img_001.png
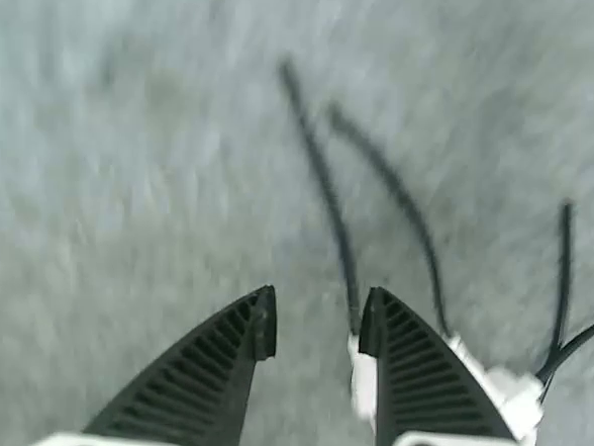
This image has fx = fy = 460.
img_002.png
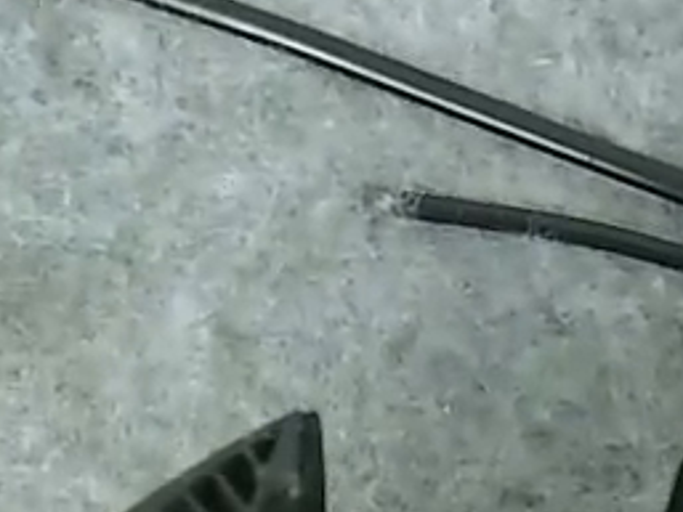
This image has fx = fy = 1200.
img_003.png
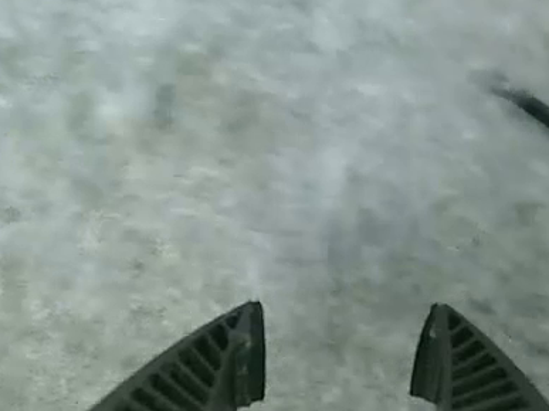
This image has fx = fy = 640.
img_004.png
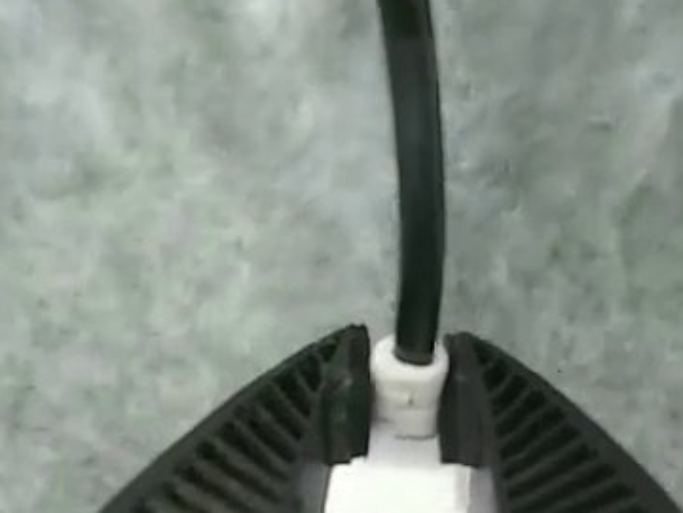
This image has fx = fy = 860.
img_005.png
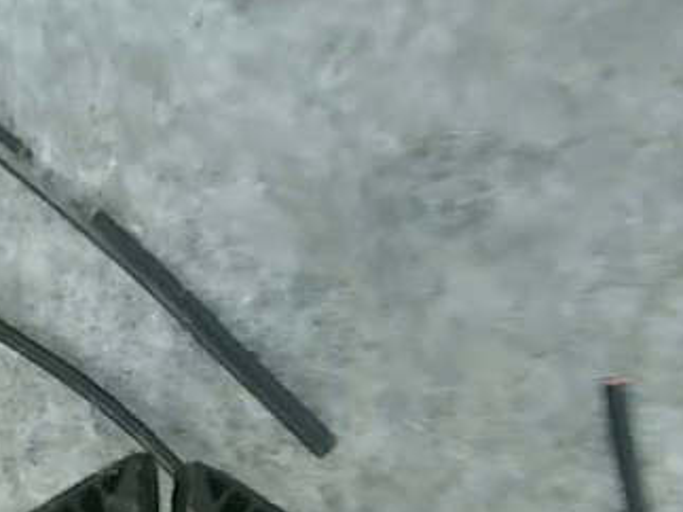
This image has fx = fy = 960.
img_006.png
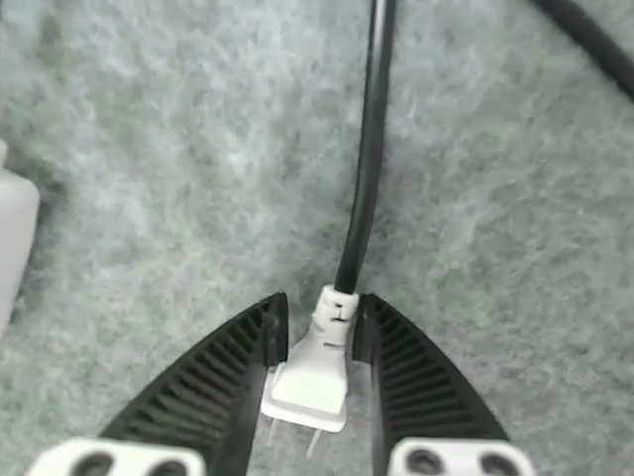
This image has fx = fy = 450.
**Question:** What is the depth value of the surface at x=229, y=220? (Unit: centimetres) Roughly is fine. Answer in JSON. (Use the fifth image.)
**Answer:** {"value_cm": 18}

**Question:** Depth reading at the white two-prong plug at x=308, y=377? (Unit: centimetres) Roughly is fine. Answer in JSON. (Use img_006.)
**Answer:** {"value_cm": 12}

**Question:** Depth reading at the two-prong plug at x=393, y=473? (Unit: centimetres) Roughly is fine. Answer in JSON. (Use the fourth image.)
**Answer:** {"value_cm": 13}

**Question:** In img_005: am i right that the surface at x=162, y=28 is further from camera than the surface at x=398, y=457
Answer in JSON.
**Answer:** {"value": false}

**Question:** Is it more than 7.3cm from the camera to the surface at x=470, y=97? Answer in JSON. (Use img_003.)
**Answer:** {"value": true}

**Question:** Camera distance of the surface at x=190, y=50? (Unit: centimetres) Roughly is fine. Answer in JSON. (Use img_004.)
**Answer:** {"value_cm": 13}

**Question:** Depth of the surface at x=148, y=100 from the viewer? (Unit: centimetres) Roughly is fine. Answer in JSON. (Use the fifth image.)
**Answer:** {"value_cm": 17}

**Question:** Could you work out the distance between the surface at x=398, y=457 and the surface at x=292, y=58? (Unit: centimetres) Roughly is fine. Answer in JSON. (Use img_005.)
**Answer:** {"value_cm": 8}

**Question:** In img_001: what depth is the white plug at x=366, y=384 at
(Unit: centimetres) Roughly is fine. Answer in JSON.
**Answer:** {"value_cm": 21}

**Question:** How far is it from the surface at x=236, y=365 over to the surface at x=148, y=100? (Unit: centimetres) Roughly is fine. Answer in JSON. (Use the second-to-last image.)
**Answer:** {"value_cm": 5}

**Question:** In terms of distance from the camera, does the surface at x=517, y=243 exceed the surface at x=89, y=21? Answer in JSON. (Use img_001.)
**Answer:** {"value": true}

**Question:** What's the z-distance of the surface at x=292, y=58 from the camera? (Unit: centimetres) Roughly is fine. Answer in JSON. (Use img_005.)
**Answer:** {"value_cm": 18}

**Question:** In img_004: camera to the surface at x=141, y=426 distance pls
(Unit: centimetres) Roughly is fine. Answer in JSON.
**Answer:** {"value_cm": 15}

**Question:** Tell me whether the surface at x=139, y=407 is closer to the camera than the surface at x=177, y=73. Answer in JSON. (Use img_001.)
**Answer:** {"value": true}

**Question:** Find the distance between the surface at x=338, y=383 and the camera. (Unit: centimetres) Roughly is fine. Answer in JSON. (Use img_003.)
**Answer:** {"value_cm": 17}

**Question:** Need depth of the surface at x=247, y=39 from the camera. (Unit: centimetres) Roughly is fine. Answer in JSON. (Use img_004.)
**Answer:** {"value_cm": 13}

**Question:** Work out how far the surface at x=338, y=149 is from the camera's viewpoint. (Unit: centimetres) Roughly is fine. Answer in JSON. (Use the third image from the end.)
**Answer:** {"value_cm": 13}

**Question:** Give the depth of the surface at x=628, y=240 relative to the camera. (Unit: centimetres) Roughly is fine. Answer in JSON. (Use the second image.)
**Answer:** {"value_cm": 19}

